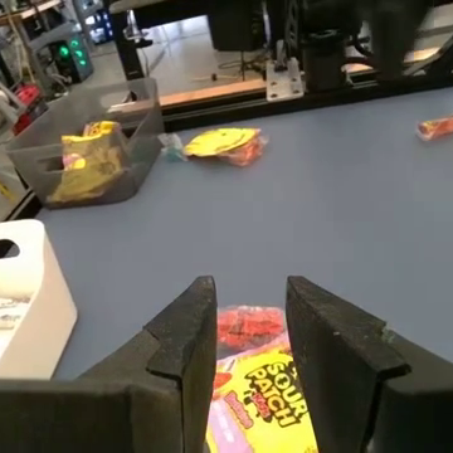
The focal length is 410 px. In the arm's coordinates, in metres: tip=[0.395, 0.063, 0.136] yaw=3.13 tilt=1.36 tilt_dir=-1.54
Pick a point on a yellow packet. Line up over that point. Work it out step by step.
Yellow packet: pixel (258, 423)
Where the gripper would land: below the picture
Gap right in the picture ≈ -0.016 m
Gap up in the picture ≈ 0.044 m
Picture right, in the arm's axes = (cos(yaw), sin(yaw)) = (cos(3.13), sin(3.13)) = (-1.000, 0.012)
Picture up, in the arm's axes = (-sin(yaw), cos(yaw)) = (-0.012, -1.000)
Move = gap right × picture right + gap up × picture up = -0.016 × (-1.000, 0.012) + 0.044 × (-0.012, -1.000) = (0.015, -0.044) m
Target = tip + move = (0.395, 0.063) + (0.015, -0.044) = (0.410, 0.019) m
Distance to move = √(0.015² + (-0.044)²) = 0.046 m
Lined up before moving (within 0.02 m)? 0.046 ≥ 0.02, so no
